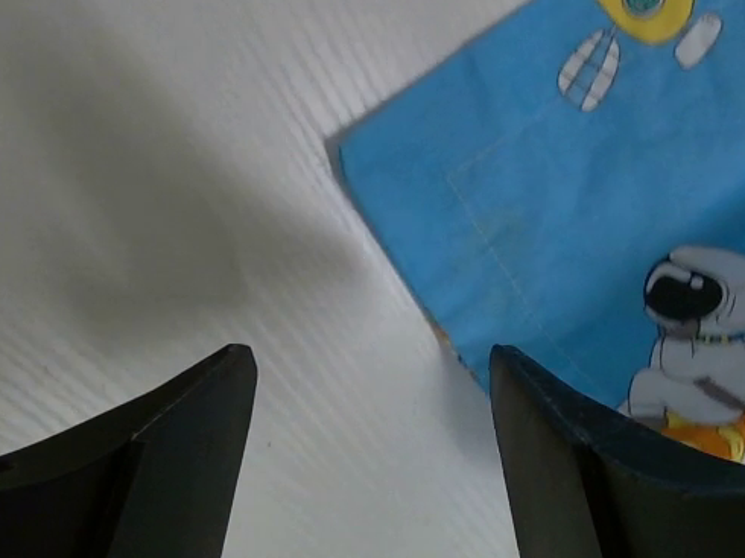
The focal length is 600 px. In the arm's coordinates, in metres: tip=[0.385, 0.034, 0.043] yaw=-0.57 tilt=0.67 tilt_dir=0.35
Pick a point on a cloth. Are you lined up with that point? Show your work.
Cloth: at (622, 190)
Spot straight below the gripper: (329, 315)
Error right in the picture ≈ 0.092 m
Error up in the picture ≈ 0.031 m
Picture right, in the arm's axes = (cos(yaw), sin(yaw)) = (cos(-0.57), sin(-0.57)) = (0.842, -0.540)
Picture up, in the arm's axes = (-sin(yaw), cos(yaw)) = (0.540, 0.842)
Move = error right × picture right + error up × picture up = 0.092 × (0.842, -0.540) + 0.031 × (0.540, 0.842) = (0.094, -0.024) m
New position = tip + move = (0.385, 0.034) + (0.094, -0.024) = (0.479, 0.010) m
Length of the move = √(0.094² + (-0.024)²) = 0.097 m
Lined up (within 0.02 m)? 0.097 ≥ 0.02, so no
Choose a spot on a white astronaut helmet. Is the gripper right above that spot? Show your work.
White astronaut helmet: at (716, 289)
Spot straight below the gripper: (329, 315)
Error right in the picture ≈ 0.122 m
Error up in the picture ≈ -0.001 m
Picture right, in the arm's axes = (cos(yaw), sin(yaw)) = (cos(-0.57), sin(-0.57)) = (0.842, -0.540)
Picture up, in the arm's axes = (-sin(yaw), cos(yaw)) = (0.540, 0.842)
Move = error right × picture right + error up × picture up = 0.122 × (0.842, -0.540) + (-0.001) × (0.540, 0.842) = (0.102, -0.067) m
New position = tip + move = (0.385, 0.034) + (0.102, -0.067) = (0.487, -0.033) m
Length of the move = √(0.102² + (-0.067)²) = 0.122 m
Lined up (within 0.02 m)? 0.122 ≥ 0.02, so no
